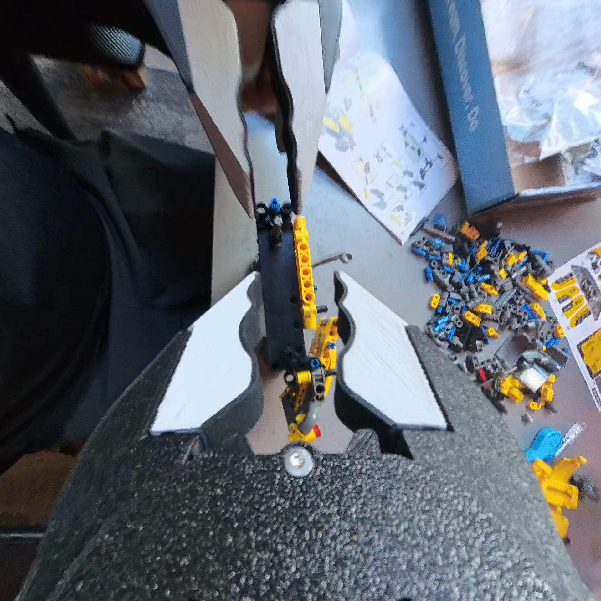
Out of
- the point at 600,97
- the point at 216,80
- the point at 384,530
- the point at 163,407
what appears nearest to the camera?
the point at 384,530

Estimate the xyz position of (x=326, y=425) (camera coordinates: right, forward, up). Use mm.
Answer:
(27, 261, -130)

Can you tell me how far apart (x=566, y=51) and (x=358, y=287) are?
417mm

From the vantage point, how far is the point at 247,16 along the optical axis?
13.8cm

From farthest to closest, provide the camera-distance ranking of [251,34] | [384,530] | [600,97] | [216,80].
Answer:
[600,97] > [251,34] > [216,80] > [384,530]

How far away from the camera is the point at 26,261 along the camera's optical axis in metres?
0.214

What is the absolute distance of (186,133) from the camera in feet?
2.955

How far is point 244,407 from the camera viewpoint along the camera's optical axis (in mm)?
69

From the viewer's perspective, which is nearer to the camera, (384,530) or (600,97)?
(384,530)

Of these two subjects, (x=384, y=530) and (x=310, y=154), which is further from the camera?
(x=310, y=154)

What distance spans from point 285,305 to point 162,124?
106.5cm

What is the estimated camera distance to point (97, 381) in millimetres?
295

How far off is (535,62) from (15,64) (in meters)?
0.629

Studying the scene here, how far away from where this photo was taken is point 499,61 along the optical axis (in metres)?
0.309

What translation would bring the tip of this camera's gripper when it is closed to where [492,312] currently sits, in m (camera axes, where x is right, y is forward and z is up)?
(0.226, 0.143, -0.028)

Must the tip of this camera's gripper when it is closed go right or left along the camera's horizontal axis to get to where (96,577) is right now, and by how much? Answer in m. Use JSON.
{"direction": "left", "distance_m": 0.030}

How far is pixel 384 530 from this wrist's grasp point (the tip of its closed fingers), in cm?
12.3

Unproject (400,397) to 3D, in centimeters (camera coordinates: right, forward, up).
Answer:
(2.7, 6.9, -2.7)

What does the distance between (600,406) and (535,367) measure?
12.7cm

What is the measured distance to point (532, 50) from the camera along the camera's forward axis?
0.296 m

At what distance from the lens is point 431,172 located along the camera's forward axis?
295mm

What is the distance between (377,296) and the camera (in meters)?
0.278

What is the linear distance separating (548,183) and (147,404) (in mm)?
472

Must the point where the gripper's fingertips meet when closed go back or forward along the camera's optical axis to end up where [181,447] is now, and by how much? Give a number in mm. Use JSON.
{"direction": "back", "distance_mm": 95}

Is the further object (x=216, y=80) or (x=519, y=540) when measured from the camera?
(x=216, y=80)

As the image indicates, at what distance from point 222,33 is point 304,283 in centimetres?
12.9

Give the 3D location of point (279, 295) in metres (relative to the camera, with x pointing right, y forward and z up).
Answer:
(-0.013, 0.160, 0.003)
